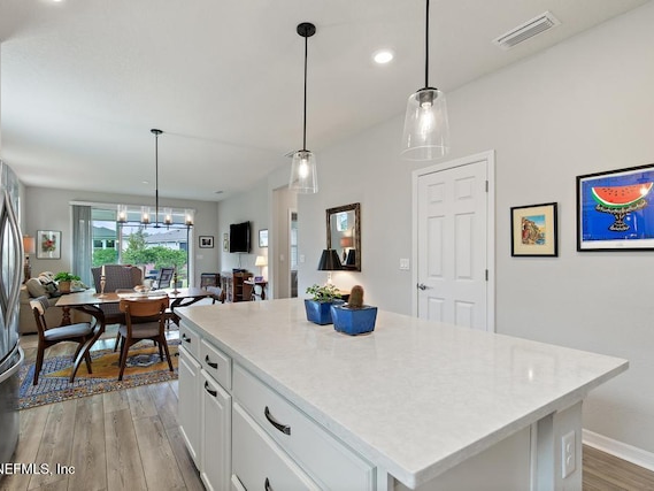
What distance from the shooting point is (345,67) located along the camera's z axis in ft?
8.90

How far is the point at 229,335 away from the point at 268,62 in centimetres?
209

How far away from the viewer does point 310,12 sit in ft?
6.87

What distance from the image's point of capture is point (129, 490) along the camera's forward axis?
1.80m

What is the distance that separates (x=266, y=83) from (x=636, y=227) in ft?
9.13

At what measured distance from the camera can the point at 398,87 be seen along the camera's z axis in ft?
10.0

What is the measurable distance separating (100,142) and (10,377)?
11.1 feet

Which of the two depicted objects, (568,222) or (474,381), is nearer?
(474,381)

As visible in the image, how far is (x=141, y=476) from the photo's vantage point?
6.27 feet

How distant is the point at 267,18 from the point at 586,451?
335cm

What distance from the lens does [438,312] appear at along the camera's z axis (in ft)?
10.7

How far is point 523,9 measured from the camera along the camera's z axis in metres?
2.10

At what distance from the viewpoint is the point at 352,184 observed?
170 inches

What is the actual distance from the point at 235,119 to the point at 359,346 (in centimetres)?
313

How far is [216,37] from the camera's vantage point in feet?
7.57

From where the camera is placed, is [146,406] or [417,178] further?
[417,178]

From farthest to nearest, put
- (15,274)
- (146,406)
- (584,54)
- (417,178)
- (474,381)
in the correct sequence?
(417,178)
(146,406)
(584,54)
(15,274)
(474,381)

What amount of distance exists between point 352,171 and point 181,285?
6.90m

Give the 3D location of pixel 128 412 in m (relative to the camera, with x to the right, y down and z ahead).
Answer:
(-1.56, 1.30, 2.67)

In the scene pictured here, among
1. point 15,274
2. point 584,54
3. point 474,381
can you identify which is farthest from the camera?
point 584,54

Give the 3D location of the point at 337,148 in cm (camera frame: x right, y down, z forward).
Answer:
(13, -126, 458)

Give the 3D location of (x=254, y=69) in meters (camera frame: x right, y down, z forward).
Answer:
(-0.57, -1.39, 2.74)

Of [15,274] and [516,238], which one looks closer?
[15,274]
